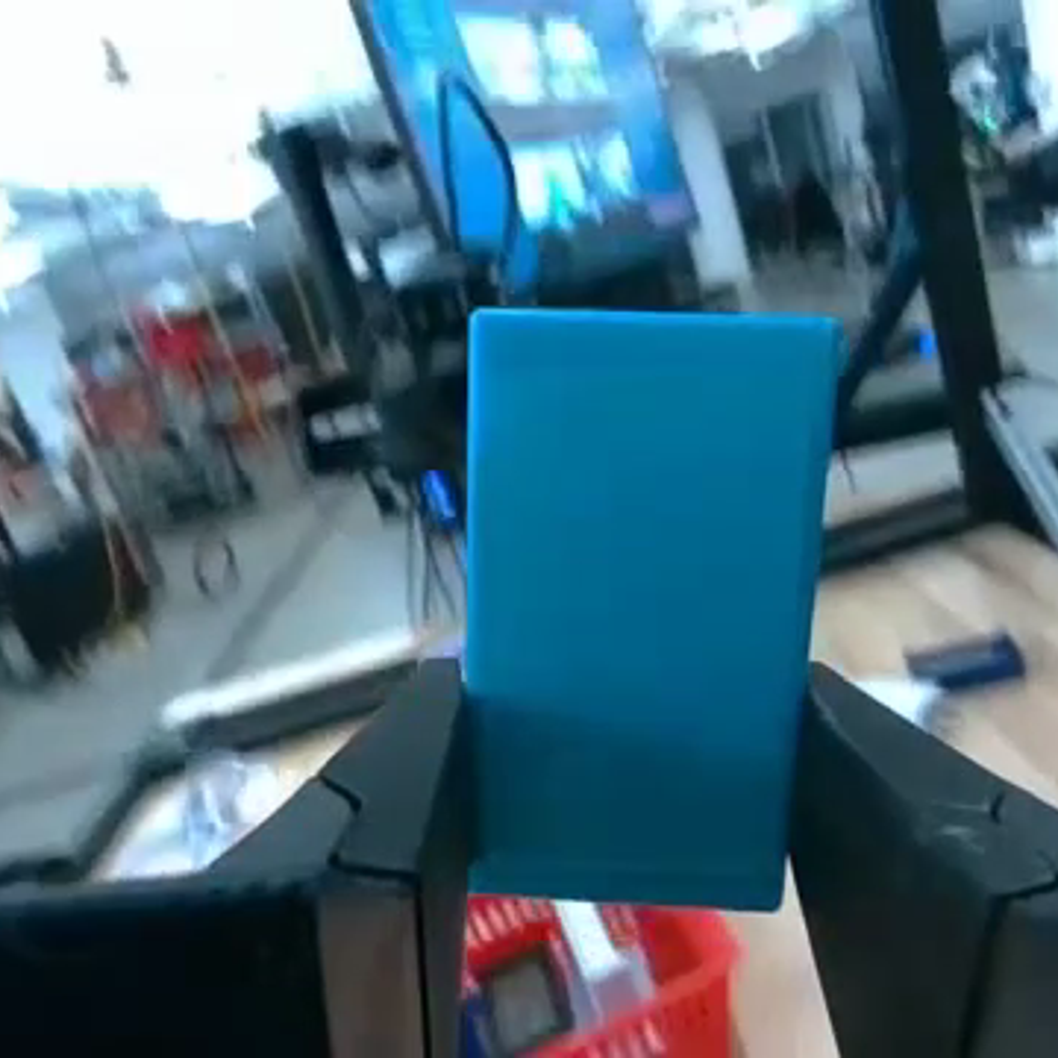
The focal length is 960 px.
Query: Compute the real length of the blue block.
Options: 352mm | 191mm | 104mm | 57mm
Result: 57mm
Query: the blue block how wide
Options: 10mm | 32mm | 6mm | 18mm
Result: 32mm
Query: The blue block — depth?
Options: 28mm | 49mm | 16mm | 87mm
Result: 87mm
